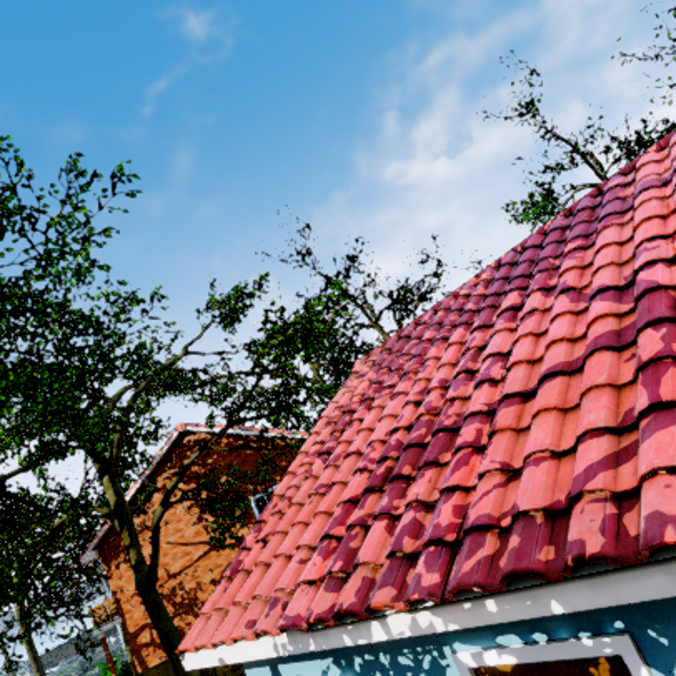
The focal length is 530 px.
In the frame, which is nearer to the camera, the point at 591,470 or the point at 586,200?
the point at 591,470

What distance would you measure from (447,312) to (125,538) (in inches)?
462

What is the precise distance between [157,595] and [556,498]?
48.0 ft

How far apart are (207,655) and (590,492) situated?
18.8ft

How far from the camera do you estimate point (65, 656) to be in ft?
245

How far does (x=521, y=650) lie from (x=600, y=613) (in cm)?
82

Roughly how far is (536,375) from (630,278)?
1.31 meters

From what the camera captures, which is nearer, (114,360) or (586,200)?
(586,200)

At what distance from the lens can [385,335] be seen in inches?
1993

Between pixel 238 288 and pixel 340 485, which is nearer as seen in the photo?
pixel 340 485

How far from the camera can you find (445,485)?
4.80 meters

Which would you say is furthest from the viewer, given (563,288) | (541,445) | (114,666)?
(114,666)

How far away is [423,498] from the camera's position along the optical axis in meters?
5.07

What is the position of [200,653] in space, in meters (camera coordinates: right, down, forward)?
(-1.73, 4.05, 7.12)

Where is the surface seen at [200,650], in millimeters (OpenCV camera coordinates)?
(-1735, 4022, 7142)

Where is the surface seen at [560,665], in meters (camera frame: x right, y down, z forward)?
(1.73, 2.53, 4.03)

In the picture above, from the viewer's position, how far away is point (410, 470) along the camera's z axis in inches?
228

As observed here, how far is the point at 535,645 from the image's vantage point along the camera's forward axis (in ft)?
13.5

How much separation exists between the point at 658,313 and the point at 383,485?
345cm

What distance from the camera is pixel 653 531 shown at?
2738 millimetres

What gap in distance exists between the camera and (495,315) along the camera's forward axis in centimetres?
725

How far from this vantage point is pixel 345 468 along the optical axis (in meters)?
7.36

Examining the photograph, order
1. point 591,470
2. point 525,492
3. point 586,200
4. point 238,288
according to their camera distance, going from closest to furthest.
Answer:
point 591,470
point 525,492
point 586,200
point 238,288
